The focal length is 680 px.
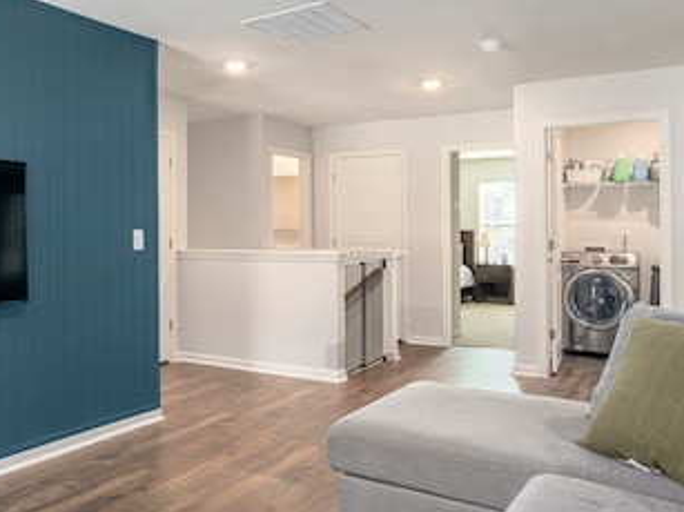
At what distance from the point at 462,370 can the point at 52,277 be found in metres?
3.72

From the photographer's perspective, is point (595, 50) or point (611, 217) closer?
point (595, 50)

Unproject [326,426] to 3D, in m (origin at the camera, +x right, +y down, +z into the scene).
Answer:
(-0.12, 1.04, 4.24)

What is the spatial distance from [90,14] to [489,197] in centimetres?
915

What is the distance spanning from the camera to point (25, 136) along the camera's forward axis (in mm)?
3304

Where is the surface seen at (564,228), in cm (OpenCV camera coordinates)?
(223, -31, 752)

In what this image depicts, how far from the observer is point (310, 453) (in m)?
3.74

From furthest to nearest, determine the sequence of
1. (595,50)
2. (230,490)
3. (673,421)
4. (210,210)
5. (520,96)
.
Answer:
(210,210)
(520,96)
(595,50)
(230,490)
(673,421)

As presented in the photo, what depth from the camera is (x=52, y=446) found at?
137 inches

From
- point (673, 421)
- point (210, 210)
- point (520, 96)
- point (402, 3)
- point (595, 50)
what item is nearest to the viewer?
point (673, 421)

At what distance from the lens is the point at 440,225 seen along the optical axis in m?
7.46

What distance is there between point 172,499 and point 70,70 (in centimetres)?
234

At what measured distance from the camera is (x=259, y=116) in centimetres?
701

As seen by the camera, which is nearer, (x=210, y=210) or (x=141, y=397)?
(x=141, y=397)

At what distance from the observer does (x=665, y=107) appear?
561 centimetres

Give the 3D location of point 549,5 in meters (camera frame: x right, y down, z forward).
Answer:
(1.10, -1.38, 3.91)

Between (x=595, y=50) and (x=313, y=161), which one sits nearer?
(x=595, y=50)

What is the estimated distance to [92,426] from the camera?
12.3 ft

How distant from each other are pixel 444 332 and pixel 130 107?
14.7ft

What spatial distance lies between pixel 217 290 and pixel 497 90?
3.03 m

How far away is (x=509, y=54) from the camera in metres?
4.94

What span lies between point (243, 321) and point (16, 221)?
288cm

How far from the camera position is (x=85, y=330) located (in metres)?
3.70
